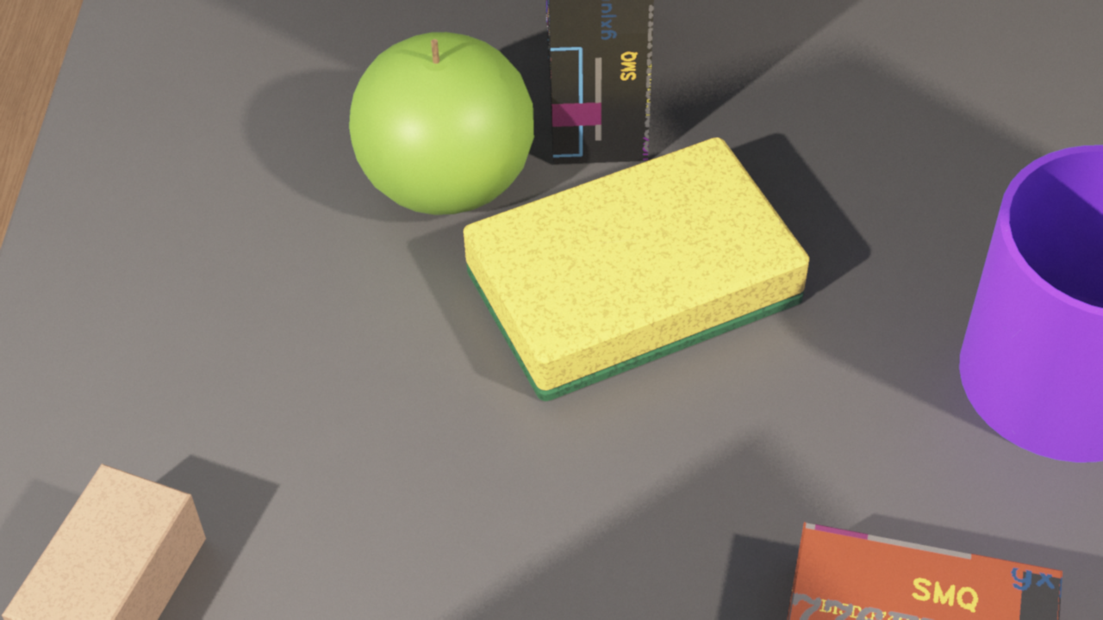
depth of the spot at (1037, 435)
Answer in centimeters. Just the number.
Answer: 61.2
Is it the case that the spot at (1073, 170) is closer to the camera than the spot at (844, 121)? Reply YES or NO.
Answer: YES
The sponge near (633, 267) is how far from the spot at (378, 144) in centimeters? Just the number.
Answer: 10.6
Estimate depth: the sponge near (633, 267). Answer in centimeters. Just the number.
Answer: 64.2
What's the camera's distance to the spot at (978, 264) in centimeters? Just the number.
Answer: 67.4
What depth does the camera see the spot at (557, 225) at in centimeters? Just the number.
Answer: 65.5
